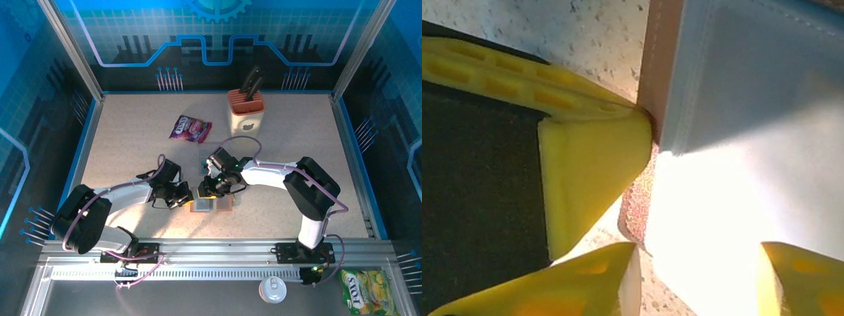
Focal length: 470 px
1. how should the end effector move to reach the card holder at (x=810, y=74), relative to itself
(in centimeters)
2.0 to the right, 3.7 up, 1.1 forward
